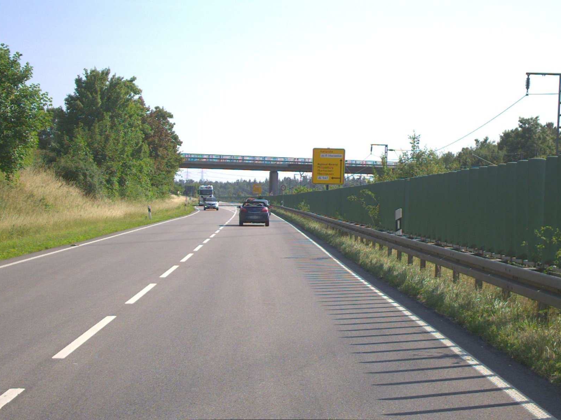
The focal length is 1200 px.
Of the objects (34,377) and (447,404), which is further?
(34,377)

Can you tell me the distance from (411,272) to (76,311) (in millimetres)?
8916

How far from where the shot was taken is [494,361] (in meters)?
11.4

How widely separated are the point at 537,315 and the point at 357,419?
21.5ft

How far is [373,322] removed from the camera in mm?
15017

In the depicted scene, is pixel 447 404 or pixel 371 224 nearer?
pixel 447 404

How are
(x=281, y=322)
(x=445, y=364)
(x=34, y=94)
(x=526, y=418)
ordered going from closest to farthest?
(x=526, y=418)
(x=445, y=364)
(x=281, y=322)
(x=34, y=94)

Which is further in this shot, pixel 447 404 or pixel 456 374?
pixel 456 374

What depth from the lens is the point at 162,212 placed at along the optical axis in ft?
253

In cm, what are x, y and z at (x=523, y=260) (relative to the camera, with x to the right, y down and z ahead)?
(304, 62, 1506)

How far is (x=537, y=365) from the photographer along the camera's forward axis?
10730mm

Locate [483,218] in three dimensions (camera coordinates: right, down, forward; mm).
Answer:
(3010, 121, 17847)

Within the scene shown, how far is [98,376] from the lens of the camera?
34.2 ft

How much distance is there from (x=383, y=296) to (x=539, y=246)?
18.4 ft

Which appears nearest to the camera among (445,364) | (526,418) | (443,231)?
(526,418)

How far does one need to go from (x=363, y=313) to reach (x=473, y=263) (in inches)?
66.8

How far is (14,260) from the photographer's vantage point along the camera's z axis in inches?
1163

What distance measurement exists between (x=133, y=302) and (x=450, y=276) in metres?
6.42

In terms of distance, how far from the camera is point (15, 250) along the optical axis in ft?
107

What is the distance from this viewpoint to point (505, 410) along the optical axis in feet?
28.8

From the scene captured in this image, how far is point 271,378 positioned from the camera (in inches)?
403

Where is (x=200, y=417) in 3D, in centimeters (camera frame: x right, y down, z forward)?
(-57, 146, 853)

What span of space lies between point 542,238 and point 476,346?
1935mm
